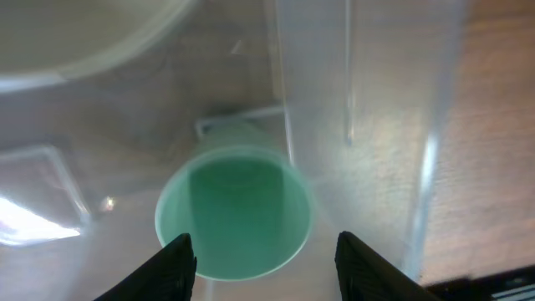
| tool tip to the green cup at (x=236, y=163) along axis | 11.6 cm |
| the green cup at (x=236, y=163) offset from gripper (L/R) | Left: 2.4 cm |
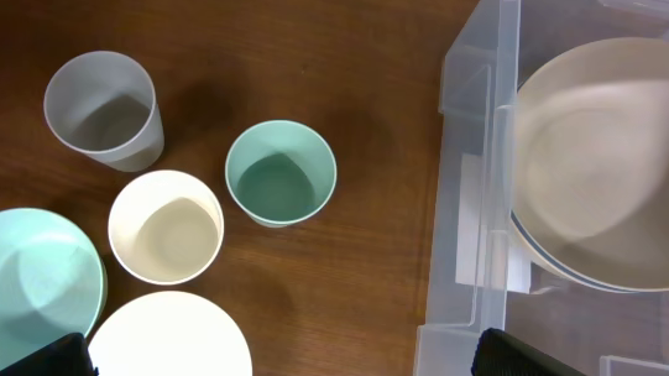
| tool tip to the green cup at (x=280, y=160) along axis | 26.7 cm |
| the green cup at (x=280, y=160) offset from gripper (L/R) | Left: 0.7 cm |
